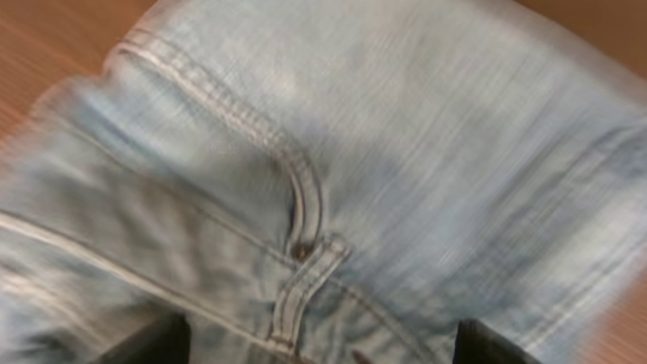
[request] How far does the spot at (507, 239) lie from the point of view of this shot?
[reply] 14.4 cm
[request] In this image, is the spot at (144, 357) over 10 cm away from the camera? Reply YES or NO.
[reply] NO
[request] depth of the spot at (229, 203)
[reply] 14.9 cm
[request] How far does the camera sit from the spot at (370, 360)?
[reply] 14.6 cm
